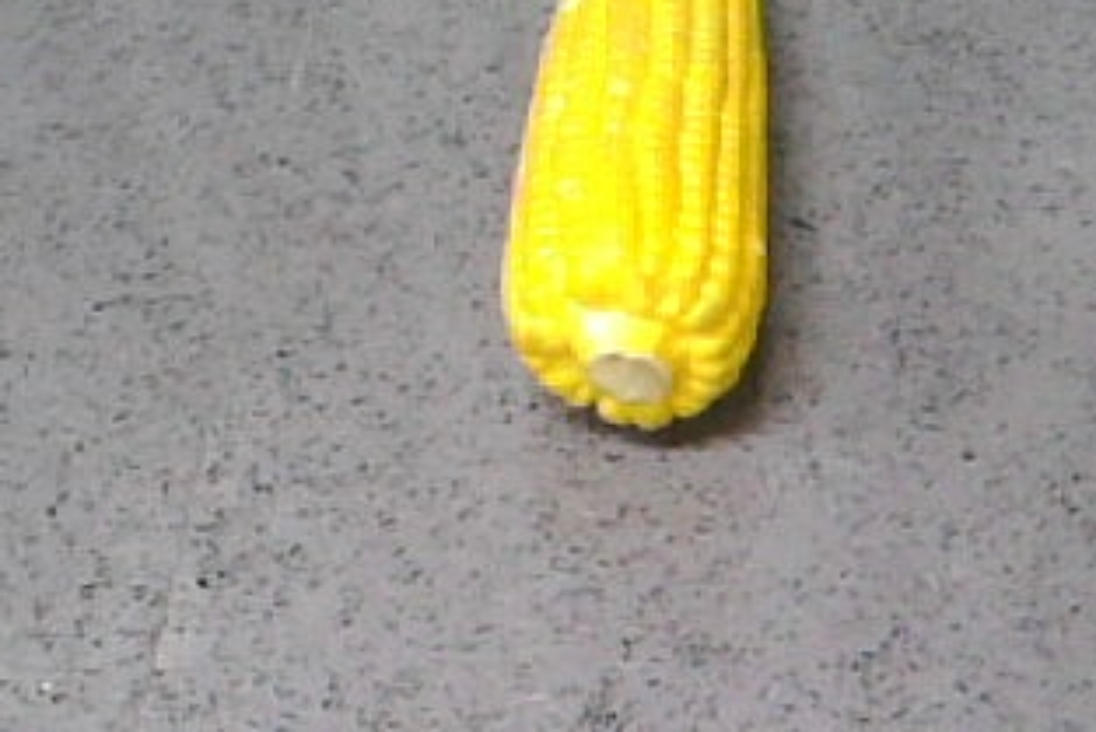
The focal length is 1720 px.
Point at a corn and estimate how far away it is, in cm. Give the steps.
Position in the image: (635, 225)
Opposite edges: (526, 133), (765, 133)
Span in pixels = 765 - 526 = 239 px
True span ≈ 4.9 cm
Distance from the camera = focal length · true span / span in pixels = 1720 · 4.9 / 239 = 35.3 cm
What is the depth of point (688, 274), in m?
0.321
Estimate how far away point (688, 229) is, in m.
0.326
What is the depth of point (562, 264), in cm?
32.5
